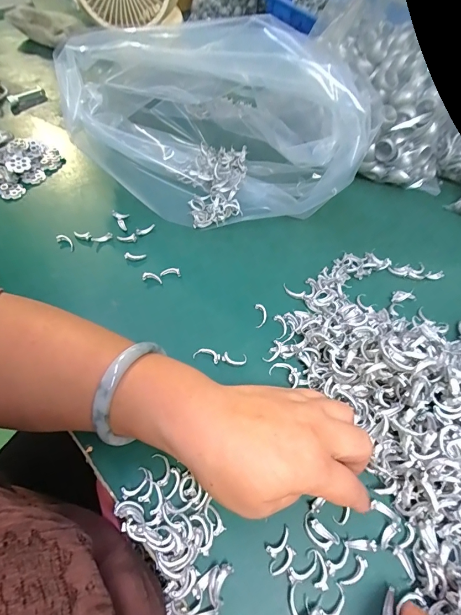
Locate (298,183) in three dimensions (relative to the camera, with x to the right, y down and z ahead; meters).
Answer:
(0.074, -0.134, 0.376)

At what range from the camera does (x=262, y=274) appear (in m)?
0.349

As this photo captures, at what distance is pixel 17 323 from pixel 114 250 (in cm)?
14.5

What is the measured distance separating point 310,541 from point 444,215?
0.378 meters

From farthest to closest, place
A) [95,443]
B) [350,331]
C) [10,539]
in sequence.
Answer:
[350,331] > [95,443] > [10,539]

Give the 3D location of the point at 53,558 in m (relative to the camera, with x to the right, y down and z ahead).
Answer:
(-0.099, 0.141, 0.194)

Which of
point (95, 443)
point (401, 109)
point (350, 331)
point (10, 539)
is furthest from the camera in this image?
point (401, 109)

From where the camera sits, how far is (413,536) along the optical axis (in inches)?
8.98

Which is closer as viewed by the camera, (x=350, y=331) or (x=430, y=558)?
(x=430, y=558)

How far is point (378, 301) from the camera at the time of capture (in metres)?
0.339

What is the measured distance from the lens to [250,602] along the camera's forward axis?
8.23 inches

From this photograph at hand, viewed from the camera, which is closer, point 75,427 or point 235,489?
point 235,489

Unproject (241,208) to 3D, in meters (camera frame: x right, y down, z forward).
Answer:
(0.012, -0.113, 0.393)

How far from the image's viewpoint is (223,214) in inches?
15.16

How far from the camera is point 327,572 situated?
0.710 feet

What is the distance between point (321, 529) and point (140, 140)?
0.410 m

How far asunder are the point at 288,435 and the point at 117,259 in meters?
0.242

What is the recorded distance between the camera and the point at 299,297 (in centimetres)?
33.0

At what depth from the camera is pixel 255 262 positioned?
0.355m

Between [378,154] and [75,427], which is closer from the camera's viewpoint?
[75,427]

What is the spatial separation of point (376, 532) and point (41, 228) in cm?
39.7

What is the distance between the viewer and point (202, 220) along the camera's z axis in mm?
380

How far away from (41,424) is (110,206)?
24.3 cm
